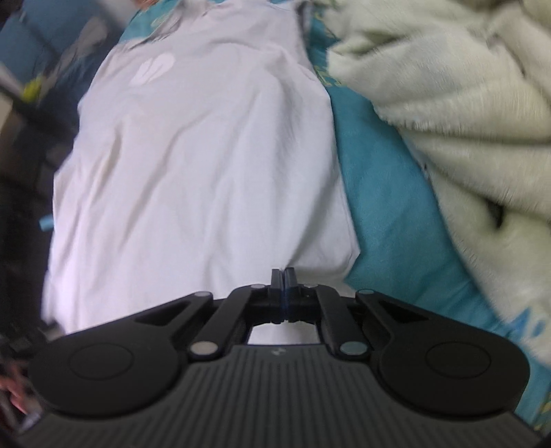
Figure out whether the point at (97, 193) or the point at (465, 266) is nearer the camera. point at (465, 266)
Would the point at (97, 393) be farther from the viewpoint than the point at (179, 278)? nope
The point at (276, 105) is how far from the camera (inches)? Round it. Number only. 11
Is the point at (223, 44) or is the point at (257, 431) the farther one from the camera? point at (223, 44)
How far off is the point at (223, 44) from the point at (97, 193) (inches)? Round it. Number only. 12
